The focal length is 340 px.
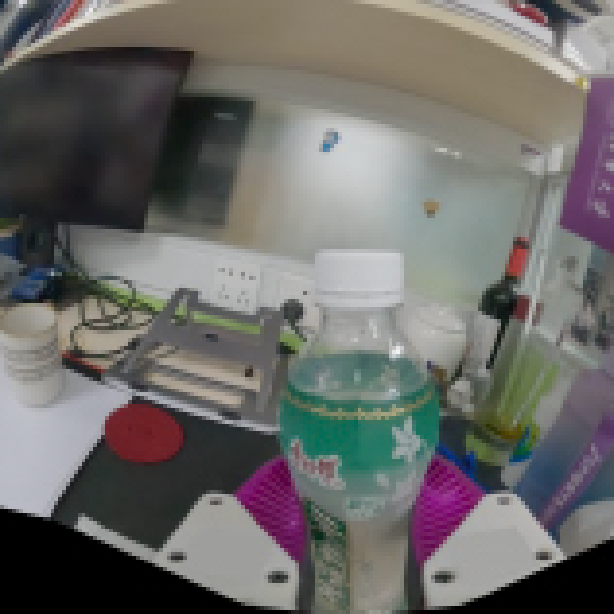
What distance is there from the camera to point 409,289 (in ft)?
1.820

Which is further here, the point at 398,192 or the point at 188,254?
the point at 188,254

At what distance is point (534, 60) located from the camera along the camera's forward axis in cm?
21.9

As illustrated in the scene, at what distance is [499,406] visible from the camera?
1.251 feet

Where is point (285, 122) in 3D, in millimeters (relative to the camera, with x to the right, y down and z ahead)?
(-44, -303, 503)

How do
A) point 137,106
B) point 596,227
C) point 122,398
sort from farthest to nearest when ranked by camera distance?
point 137,106 → point 122,398 → point 596,227

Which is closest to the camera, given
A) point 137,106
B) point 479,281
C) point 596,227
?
point 596,227

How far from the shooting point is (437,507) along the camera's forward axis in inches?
3.60

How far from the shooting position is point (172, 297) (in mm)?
489

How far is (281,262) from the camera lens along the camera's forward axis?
0.547 meters

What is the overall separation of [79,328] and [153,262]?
18.3 centimetres

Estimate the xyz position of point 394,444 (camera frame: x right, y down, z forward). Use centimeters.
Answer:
(2.3, 3.8, 8.6)

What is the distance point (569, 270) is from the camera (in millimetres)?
299

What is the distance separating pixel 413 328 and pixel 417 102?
362 mm

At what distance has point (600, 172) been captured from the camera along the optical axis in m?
0.215

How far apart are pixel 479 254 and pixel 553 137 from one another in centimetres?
25.1

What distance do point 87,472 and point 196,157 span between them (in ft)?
1.661

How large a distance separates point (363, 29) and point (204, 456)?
48.7cm

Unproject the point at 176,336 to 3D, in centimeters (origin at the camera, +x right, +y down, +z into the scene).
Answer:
(-17.6, 3.8, 43.2)

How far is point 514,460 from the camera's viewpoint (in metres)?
0.306

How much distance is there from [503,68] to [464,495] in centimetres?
41.7

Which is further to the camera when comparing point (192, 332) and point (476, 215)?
point (476, 215)

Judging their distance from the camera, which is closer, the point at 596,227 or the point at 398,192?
the point at 596,227
